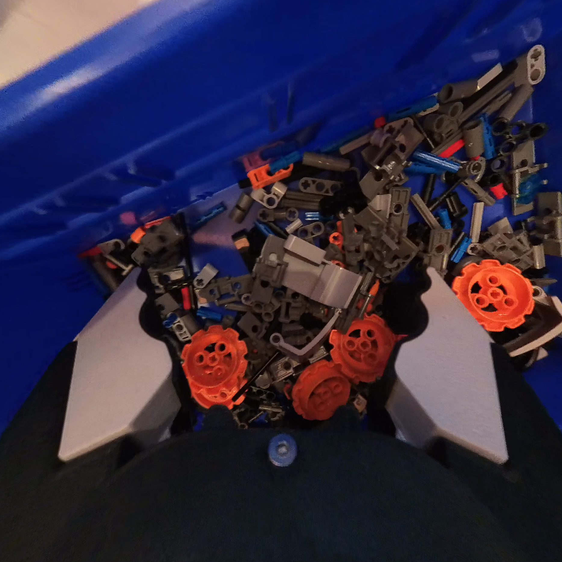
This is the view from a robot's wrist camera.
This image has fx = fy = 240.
**Question:** What's the range from the camera to the spot at pixel (210, 299)?
Options: 155 millimeters | 20 millimeters | 79 millimeters | 40 millimeters
**Answer:** 155 millimeters

**Question:** Compare the spot at pixel (64, 214) with the spot at pixel (404, 324): which one is closer to the camera?
Options: the spot at pixel (404, 324) | the spot at pixel (64, 214)
**Answer:** the spot at pixel (64, 214)

**Question:** which one is more distant the spot at pixel (544, 158) or the spot at pixel (466, 311)
Options: the spot at pixel (544, 158) | the spot at pixel (466, 311)
**Answer:** the spot at pixel (544, 158)

**Question:** Estimate the camera's range to the spot at pixel (324, 294).
Options: 202 millimeters | 133 millimeters
**Answer:** 133 millimeters

